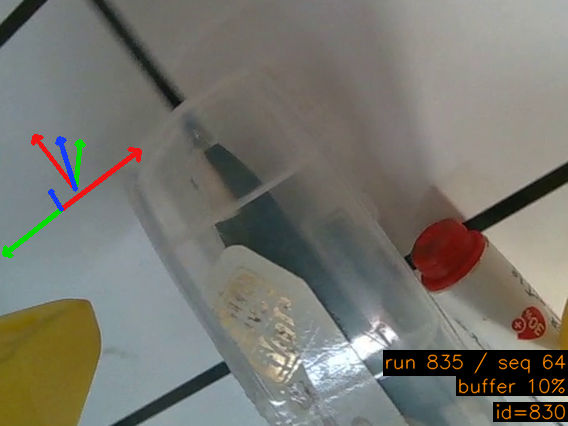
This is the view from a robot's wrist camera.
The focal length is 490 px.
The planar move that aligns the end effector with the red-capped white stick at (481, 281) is 3.2 cm to the right and 0.3 cm up.
